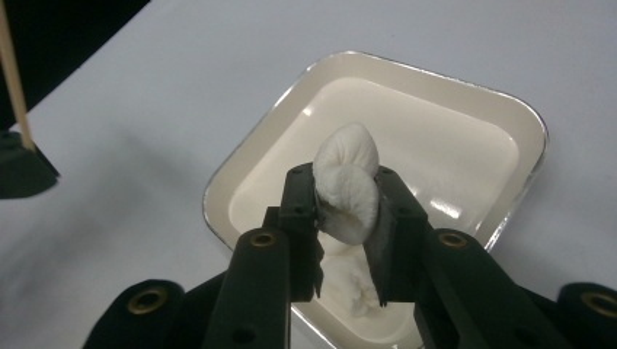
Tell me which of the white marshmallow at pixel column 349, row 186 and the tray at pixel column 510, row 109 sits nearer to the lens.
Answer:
white marshmallow
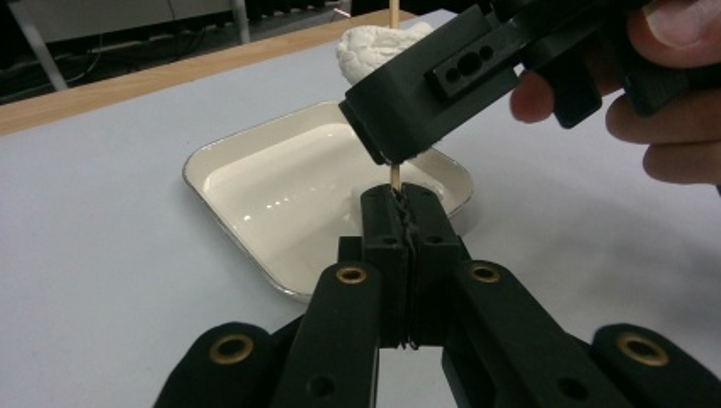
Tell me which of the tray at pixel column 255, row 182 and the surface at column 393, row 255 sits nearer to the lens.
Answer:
surface at column 393, row 255
